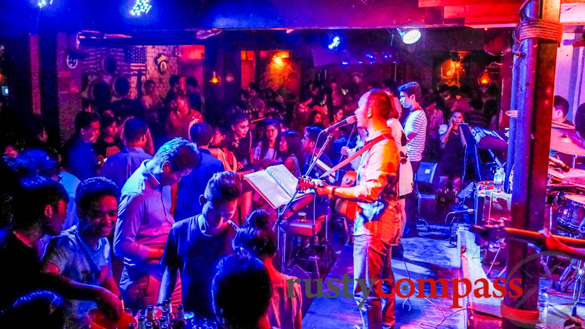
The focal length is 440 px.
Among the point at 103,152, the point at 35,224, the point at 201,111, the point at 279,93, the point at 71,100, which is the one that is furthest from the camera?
the point at 279,93

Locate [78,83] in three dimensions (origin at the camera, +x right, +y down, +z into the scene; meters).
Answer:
(-3.64, -1.38, 7.51)

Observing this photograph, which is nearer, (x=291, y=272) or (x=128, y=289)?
(x=128, y=289)

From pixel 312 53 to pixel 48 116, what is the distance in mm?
7121

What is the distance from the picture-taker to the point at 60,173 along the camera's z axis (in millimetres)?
3945

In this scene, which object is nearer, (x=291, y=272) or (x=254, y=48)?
(x=291, y=272)

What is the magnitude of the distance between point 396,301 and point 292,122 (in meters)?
7.79

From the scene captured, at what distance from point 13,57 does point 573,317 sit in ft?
25.9

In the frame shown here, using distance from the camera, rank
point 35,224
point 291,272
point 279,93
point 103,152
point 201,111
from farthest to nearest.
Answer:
point 279,93
point 201,111
point 103,152
point 291,272
point 35,224

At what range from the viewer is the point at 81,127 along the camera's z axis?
16.0ft

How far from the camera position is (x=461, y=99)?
1573 cm

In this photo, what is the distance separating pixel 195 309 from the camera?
2596mm

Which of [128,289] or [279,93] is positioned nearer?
[128,289]

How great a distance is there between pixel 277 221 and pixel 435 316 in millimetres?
1742

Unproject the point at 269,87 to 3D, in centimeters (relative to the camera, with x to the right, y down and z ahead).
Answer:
(-90, -301, 1714)

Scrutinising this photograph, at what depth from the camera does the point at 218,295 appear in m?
1.63

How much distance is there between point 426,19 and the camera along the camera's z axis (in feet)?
17.1

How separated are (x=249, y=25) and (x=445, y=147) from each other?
5.54 metres

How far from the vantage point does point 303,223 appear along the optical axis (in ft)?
16.1

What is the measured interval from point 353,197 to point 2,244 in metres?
2.16

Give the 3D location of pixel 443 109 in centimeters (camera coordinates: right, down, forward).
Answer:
(523, -189, 1528)

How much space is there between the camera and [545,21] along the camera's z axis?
286 cm

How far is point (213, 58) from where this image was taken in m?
11.4
